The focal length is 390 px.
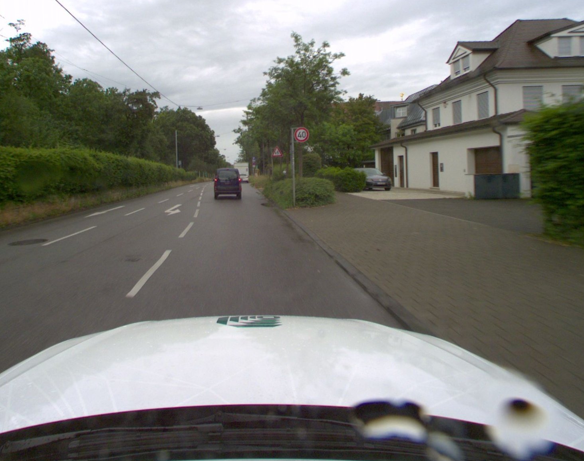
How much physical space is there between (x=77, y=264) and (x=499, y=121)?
17.8 m

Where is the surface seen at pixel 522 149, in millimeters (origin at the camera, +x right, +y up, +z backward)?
(4702, 1700, -8549)

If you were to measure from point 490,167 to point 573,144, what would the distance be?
13.8m

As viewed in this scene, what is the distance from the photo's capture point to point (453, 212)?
12.4 meters

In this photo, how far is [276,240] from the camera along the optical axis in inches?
343

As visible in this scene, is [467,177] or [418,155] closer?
[467,177]

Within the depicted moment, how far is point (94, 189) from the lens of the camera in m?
19.9

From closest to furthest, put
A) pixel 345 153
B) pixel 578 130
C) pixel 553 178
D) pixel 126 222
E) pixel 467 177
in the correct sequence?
1. pixel 578 130
2. pixel 553 178
3. pixel 126 222
4. pixel 467 177
5. pixel 345 153

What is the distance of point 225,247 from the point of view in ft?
25.9

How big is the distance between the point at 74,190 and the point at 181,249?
43.1 ft

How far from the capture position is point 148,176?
31.4 m

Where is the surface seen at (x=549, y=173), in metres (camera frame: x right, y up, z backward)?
(4.71, 1.11, -7.81)

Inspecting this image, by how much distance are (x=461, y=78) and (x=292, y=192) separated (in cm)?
1384

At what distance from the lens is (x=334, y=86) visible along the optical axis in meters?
18.6

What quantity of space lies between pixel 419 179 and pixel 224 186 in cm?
1332

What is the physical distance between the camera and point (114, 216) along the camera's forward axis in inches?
525

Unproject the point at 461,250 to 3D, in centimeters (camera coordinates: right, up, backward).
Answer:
(271, -28, -688)

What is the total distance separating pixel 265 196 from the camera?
25.2m

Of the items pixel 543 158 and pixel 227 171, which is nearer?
pixel 543 158

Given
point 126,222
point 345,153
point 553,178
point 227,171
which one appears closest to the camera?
point 553,178

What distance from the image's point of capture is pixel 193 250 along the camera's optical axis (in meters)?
7.51

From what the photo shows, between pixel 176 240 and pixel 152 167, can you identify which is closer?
pixel 176 240

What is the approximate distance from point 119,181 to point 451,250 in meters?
22.0
